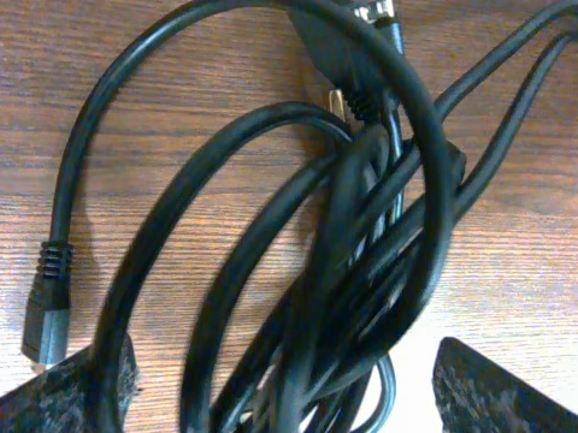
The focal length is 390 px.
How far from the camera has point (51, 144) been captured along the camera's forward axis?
12.8 cm

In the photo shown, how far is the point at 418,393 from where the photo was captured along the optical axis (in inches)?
7.27

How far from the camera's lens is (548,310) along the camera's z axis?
0.197 meters

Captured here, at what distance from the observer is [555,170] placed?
182 millimetres

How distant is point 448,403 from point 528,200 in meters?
0.130

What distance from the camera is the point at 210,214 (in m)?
0.145

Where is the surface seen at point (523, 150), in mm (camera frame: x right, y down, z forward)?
(106, -30, 175)

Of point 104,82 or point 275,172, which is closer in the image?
point 104,82

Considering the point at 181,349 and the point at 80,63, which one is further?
the point at 181,349

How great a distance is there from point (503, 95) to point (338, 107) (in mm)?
80

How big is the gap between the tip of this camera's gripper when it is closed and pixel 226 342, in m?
0.067

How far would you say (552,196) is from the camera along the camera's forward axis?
7.25 inches

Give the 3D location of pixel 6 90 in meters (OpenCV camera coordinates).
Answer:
(-0.089, -0.040, 0.122)

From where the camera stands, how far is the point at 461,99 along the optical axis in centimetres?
15.8

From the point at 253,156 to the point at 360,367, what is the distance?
8.5cm

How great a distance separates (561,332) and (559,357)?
15mm

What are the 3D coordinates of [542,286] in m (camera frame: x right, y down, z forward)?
(0.127, 0.035, 0.193)

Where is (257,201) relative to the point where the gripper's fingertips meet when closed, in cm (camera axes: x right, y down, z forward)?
(-1.2, -4.0, 5.4)

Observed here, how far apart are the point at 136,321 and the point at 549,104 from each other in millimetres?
199

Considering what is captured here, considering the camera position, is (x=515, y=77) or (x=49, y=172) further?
(x=515, y=77)

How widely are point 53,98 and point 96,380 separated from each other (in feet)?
0.312

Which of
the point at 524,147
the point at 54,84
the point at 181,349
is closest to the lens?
the point at 54,84

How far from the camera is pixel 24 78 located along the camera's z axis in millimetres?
123

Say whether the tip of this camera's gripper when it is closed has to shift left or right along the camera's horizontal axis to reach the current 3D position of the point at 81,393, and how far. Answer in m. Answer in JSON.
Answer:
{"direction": "left", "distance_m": 0.037}

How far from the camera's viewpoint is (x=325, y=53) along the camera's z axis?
0.132 m

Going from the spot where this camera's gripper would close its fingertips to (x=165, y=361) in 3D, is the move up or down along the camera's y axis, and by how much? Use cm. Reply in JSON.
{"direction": "down", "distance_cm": 2.2}

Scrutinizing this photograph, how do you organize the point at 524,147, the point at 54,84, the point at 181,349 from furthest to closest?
the point at 524,147, the point at 181,349, the point at 54,84
